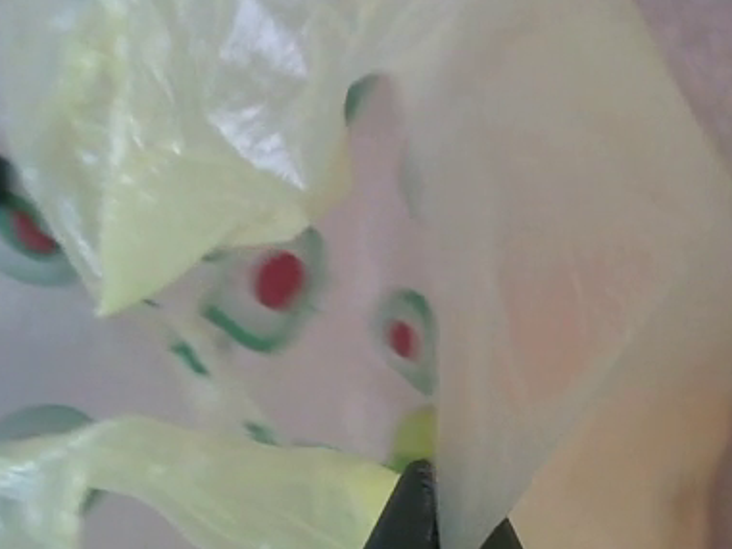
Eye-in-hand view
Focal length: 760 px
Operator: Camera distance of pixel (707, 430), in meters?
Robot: About 0.280 meters.
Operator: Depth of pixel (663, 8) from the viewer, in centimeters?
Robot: Maybe 37.5 centimeters.
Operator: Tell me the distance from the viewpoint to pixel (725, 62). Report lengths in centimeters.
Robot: 33.9 centimeters or so.
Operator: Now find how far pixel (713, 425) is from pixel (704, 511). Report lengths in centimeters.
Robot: The distance is about 3.3 centimeters.
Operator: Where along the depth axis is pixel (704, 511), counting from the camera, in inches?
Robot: 11.0 inches or so.
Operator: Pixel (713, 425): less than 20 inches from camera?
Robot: Yes
